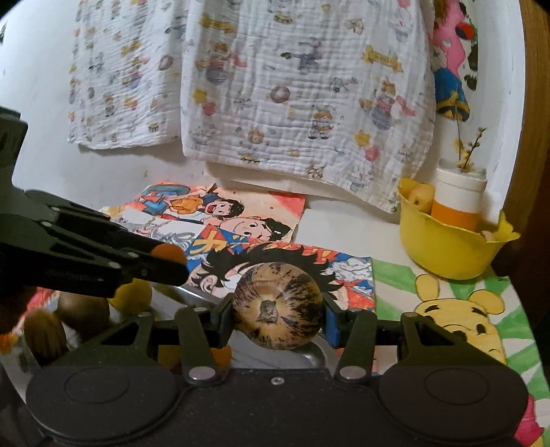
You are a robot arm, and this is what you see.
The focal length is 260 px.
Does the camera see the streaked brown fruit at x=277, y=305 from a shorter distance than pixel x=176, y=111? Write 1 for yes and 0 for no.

1

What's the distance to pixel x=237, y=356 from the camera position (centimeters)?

The depth is 21.8 cm.

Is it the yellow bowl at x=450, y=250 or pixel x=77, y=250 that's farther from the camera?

The yellow bowl at x=450, y=250, I'd say.

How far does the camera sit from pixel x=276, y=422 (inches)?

I'd estimate 1.6 in.

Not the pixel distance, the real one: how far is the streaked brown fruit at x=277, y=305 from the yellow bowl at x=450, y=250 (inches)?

About 11.1 in.

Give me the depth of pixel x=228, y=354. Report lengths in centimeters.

About 19.5 cm from the camera.

